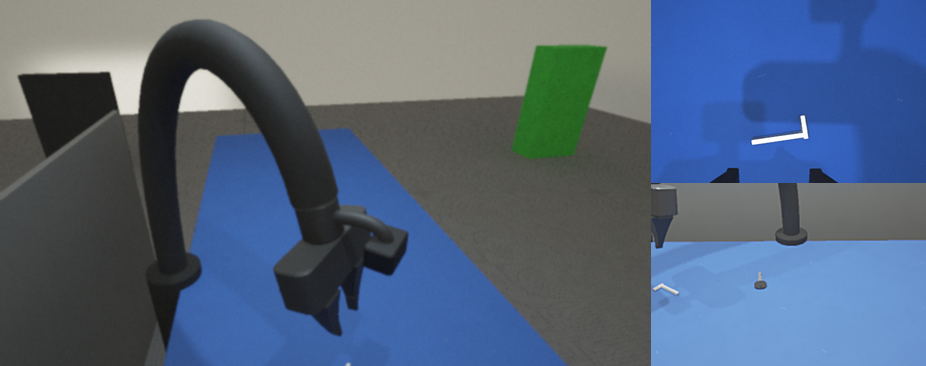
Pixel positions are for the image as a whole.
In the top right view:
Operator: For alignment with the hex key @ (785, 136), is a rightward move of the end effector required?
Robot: yep
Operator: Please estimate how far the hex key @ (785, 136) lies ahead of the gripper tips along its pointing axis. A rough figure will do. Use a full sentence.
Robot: To be level with the hex key @ (785, 136), the gripper must still advance 10 centimetres.
